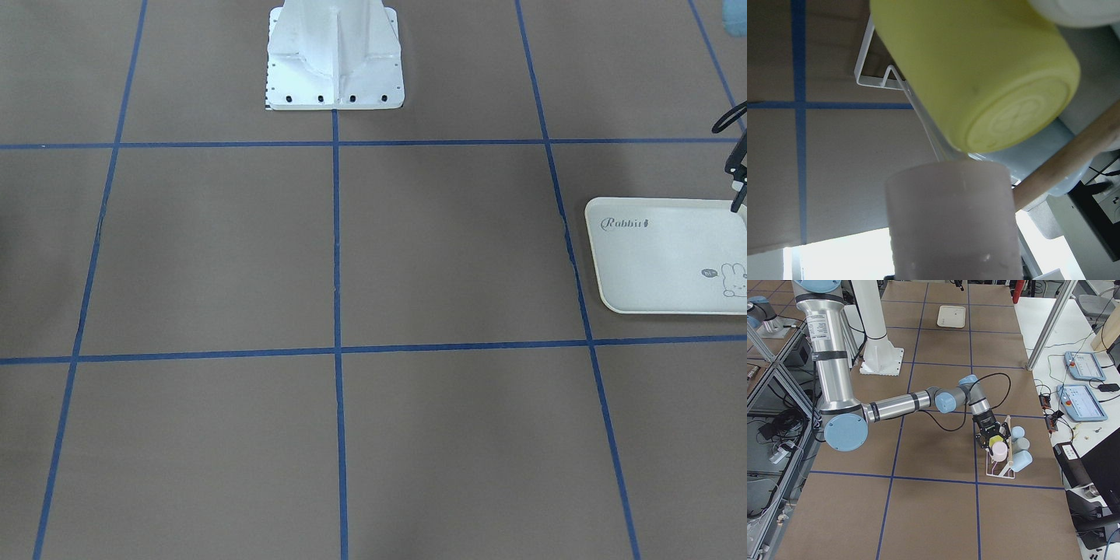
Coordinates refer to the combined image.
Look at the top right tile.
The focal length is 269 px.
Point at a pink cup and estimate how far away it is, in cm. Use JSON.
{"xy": [951, 228], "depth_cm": 10.5}
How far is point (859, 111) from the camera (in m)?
0.304
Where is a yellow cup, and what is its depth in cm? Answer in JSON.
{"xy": [975, 76], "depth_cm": 8.8}
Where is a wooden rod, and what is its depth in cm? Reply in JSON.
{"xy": [1065, 170], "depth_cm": 14.1}
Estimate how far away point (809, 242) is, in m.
0.550
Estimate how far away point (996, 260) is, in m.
0.108
